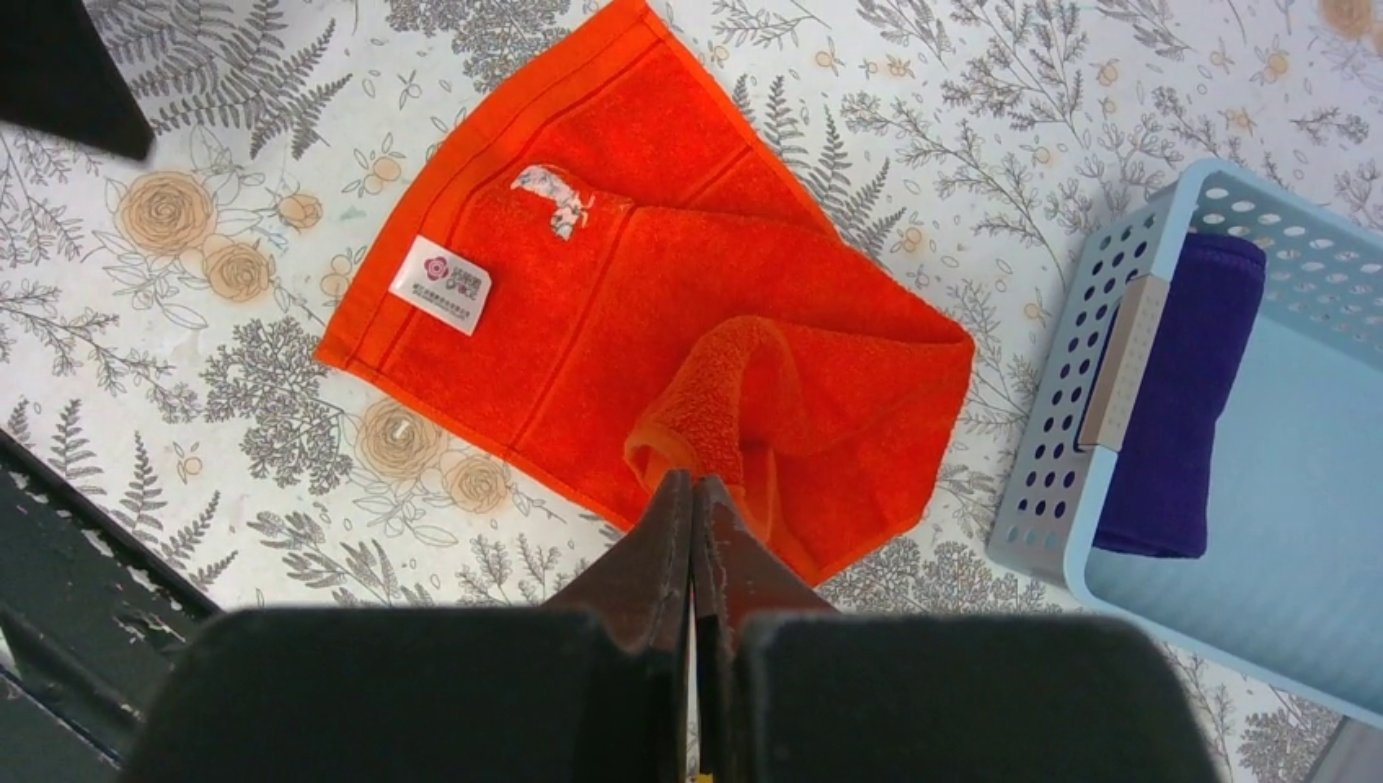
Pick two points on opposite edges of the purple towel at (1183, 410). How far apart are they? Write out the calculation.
Physical size ≈ 15.3 cm
Edge pixels: (1147, 556), (1226, 238)
Size in pixels = √((1226 − 1147)² + (556 − 238)²) = 328 px
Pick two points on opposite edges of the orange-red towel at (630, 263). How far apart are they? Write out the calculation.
Physical size ≈ 28.8 cm
Edge pixels: (436, 155), (947, 439)
Size in pixels = √((947 − 436)² + (439 − 155)²) = 585 px
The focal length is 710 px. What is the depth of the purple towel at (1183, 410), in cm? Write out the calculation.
Depth = focal length × physical size ÷ size in pixels = 710 × 15.3 ÷ 328 = 33.1 cm
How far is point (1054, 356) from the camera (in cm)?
37.5
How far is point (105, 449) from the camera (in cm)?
31.0
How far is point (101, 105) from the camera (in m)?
0.23
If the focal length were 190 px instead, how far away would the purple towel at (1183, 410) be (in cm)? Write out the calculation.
Depth = focal length × physical size ÷ size in pixels = 190 × 15.3 ÷ 328 = 8.9 cm
